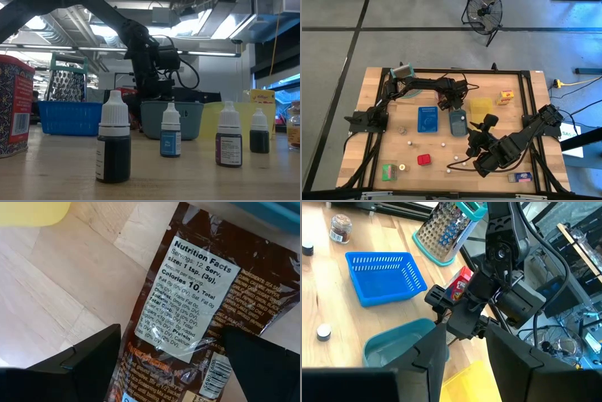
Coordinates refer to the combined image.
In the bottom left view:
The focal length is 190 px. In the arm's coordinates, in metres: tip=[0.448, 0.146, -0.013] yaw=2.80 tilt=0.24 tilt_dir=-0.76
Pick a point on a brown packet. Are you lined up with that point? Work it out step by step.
Brown packet: pixel (205, 304)
Going straight down, the gripper lands at: (172, 332)
Offset right in the picture ≈ 0.017 m
Offset up in the picture ≈ 0.021 m
Picture right, in the arm's axes = (cos(yaw), sin(yaw)) = (cos(2.80), sin(2.80)) = (-0.942, 0.335)
Picture up, in the arm's axes = (-sin(yaw), cos(yaw)) = (-0.335, -0.942)
Move = offset right · picture right + offset up · picture up = 0.017 · (-0.942, 0.335) + 0.021 · (-0.335, -0.942) = (-0.023, -0.014) m
New position = tip + move = (0.448, 0.146) + (-0.023, -0.014) = (0.425, 0.132) m
Length of the move = √((-0.023)² + (-0.014)²) = 0.027 m
Lined up (within 0.02 m)? 0.027 ≥ 0.02, so no
